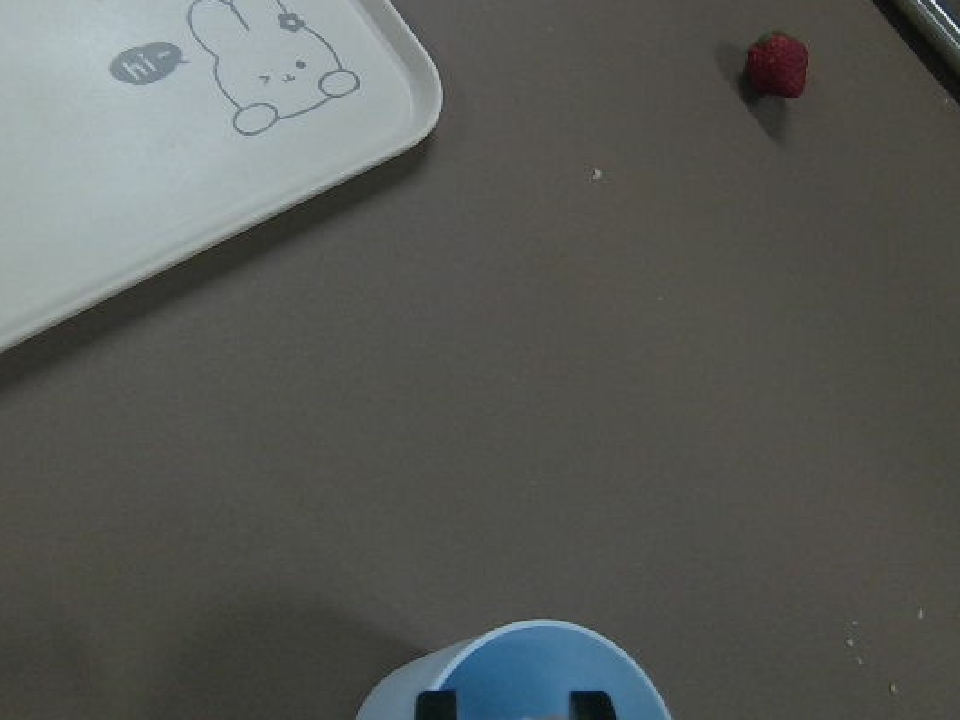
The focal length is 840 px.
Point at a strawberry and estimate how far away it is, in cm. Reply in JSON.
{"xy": [776, 58], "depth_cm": 43.1}
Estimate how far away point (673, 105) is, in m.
0.426
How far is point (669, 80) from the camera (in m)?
0.431
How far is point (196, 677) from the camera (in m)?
0.252
